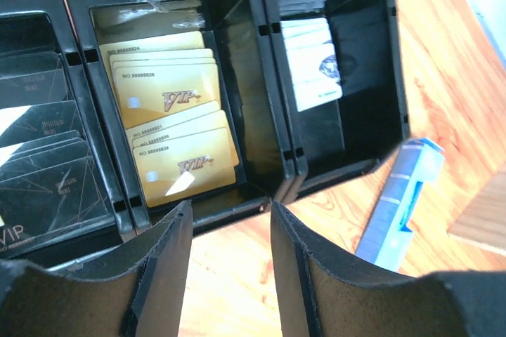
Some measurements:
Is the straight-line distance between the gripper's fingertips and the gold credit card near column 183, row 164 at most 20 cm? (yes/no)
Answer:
Yes.
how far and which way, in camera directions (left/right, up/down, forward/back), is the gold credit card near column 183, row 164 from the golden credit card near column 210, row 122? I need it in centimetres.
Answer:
2.3 left, 3.8 down, 0.3 back
